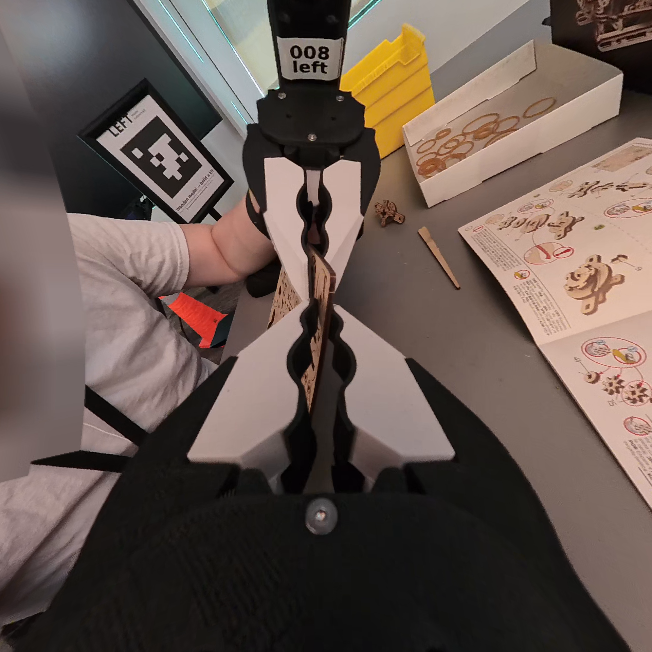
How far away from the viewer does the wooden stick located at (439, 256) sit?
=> 0.265m
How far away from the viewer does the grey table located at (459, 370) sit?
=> 0.198m
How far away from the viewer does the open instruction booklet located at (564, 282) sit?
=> 0.175m
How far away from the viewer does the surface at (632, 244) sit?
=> 0.164m
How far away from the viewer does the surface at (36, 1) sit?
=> 0.951m
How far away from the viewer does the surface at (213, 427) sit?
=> 0.071m
